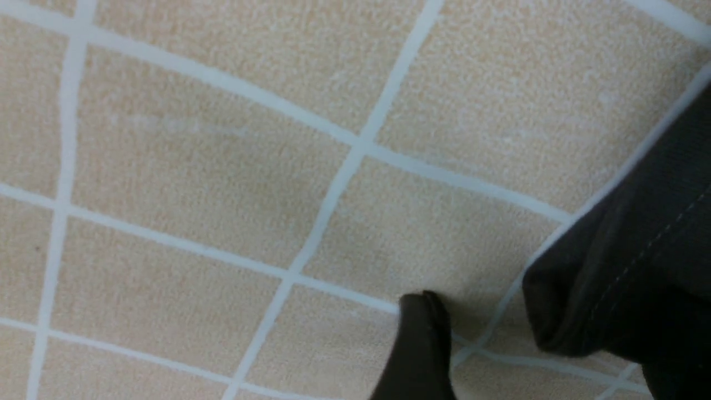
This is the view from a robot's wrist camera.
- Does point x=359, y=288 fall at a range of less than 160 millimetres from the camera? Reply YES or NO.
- YES.
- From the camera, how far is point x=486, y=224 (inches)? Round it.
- 4 inches.
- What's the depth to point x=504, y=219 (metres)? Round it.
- 0.10 metres.
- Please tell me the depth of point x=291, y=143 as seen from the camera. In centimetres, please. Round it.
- 9 centimetres.
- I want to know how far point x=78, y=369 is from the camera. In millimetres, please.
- 126 millimetres.
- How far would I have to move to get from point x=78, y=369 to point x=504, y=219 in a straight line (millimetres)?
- 109 millimetres.
